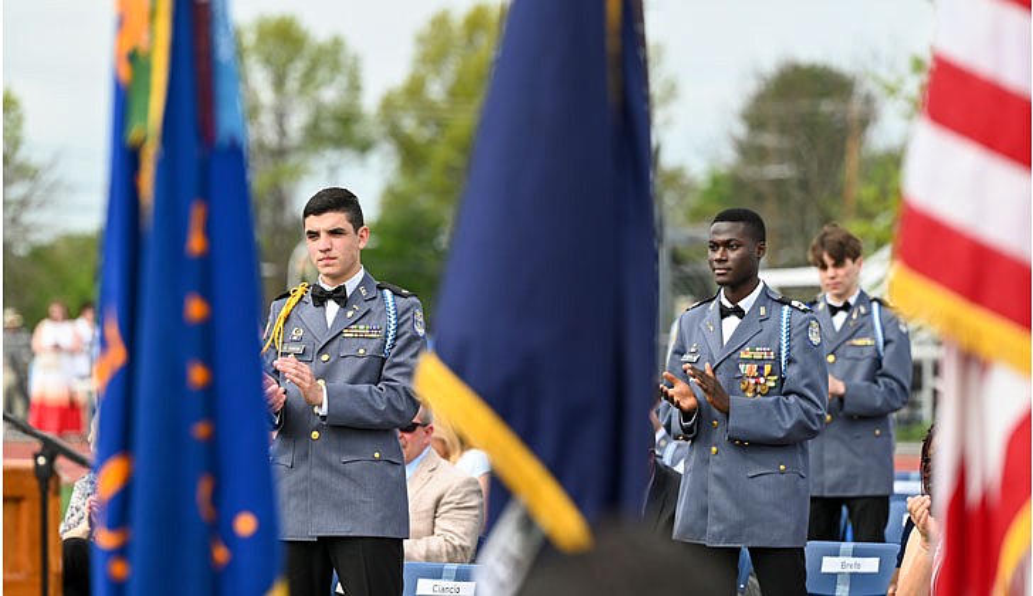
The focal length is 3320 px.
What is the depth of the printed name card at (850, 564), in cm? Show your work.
Opposite edges: (821, 564), (879, 564)
Actual size ≈ 25.8 cm
Size in the image = 879 − 821 = 58 px
Distance = focal length × actual size / size in the image = 3320 × 25.8 / 58 = 1476.8 cm
